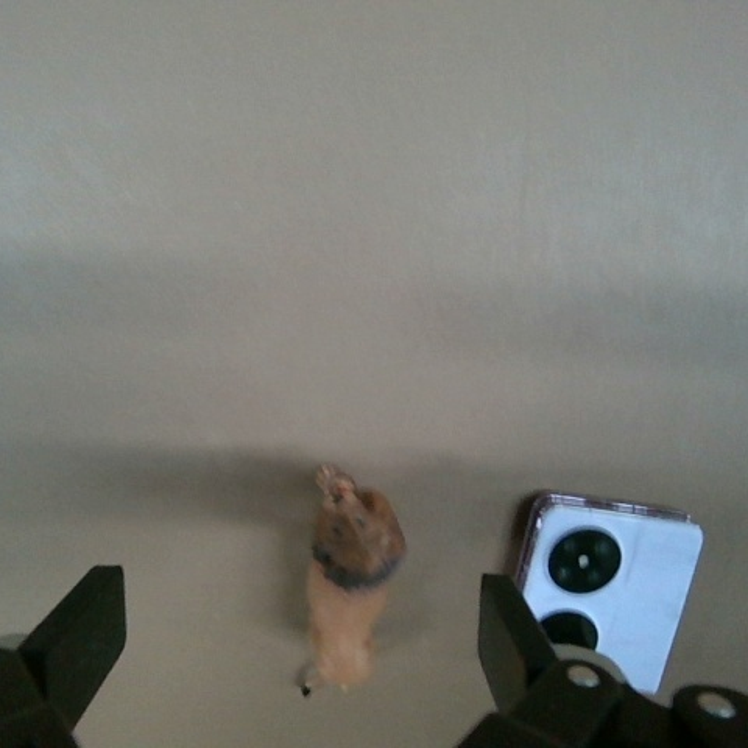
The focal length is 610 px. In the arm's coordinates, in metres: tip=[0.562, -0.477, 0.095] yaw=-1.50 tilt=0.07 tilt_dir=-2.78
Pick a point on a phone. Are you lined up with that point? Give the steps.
Phone: pixel (605, 568)
Where the gripper would land: (313, 487)
Gap right in the picture: about 0.126 m
Gap up in the picture: about -0.035 m
Picture right, in the arm's axes = (cos(yaw), sin(yaw)) = (cos(-1.50), sin(-1.50)) = (0.071, -0.997)
Picture up, in the arm's axes = (-sin(yaw), cos(yaw)) = (0.997, 0.071)
Move = gap right * picture right + gap up * picture up = 0.126 * (0.071, -0.997) + (-0.035) * (0.997, 0.071) = (-0.026, -0.128) m
Target = tip + move = (0.562, -0.477) + (-0.026, -0.128) = (0.536, -0.605) m
Length of the move = sqrt((-0.026)^2 + (-0.128)^2) = 0.131 m
Lined up (within 0.02 m)? 0.131 >= 0.02, so no
